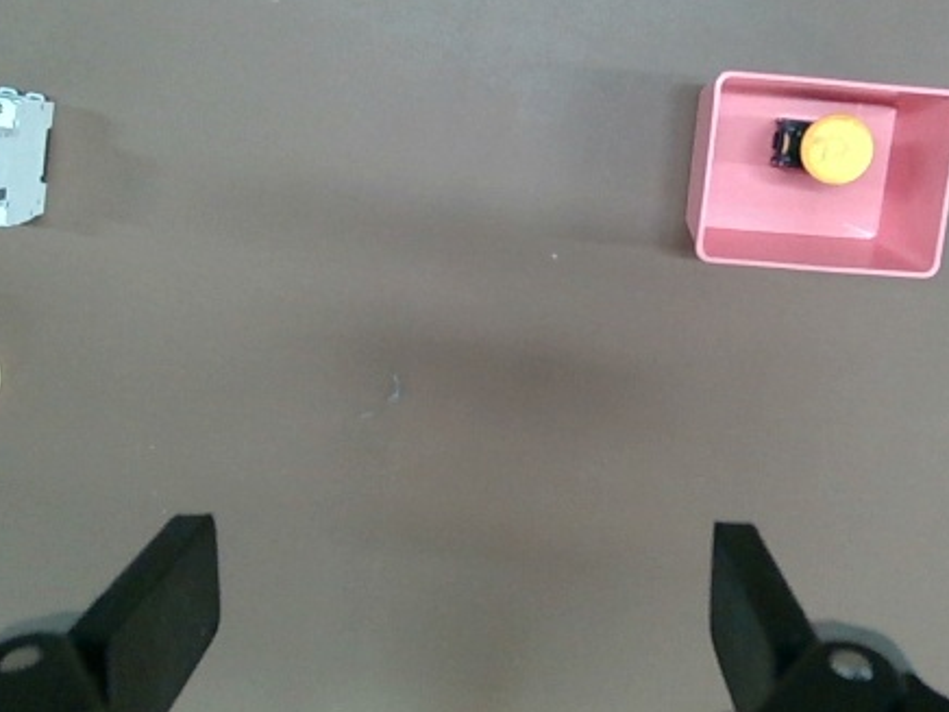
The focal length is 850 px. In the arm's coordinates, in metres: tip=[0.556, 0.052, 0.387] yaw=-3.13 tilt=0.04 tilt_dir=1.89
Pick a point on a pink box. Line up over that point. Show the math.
Pink box: at (817, 247)
Spot straight below the gripper: (497, 234)
Offset right in the picture ≈ 0.200 m
Offset up in the picture ≈ -0.006 m
Picture right, in the arm's axes = (cos(yaw), sin(yaw)) = (cos(-3.13), sin(-3.13)) = (-1.000, -0.012)
Picture up, in the arm's axes = (-sin(yaw), cos(yaw)) = (0.012, -1.000)
Move = offset right · picture right + offset up · picture up = 0.200 · (-1.000, -0.012) + (-0.006) · (0.012, -1.000) = (-0.200, 0.004) m
Target = tip + move = (0.556, 0.052) + (-0.200, 0.004) = (0.356, 0.056) m
Distance to move = √((-0.200)² + 0.004²) = 0.200 m
Lined up already (within 0.02 m)? 0.200 ≥ 0.02, so no
